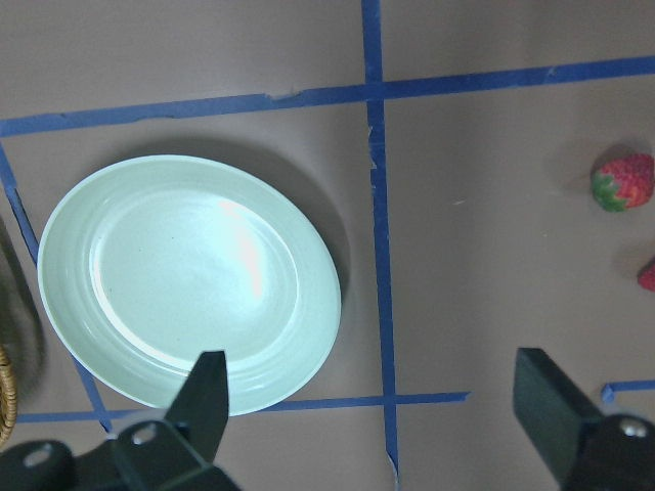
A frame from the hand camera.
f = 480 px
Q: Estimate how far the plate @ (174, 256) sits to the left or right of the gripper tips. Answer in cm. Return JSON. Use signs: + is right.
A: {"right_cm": -12.2}
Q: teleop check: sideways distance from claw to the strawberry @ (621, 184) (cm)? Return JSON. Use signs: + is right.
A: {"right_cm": 14.9}
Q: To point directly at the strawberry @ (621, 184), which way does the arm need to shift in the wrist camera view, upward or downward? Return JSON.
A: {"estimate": "up"}
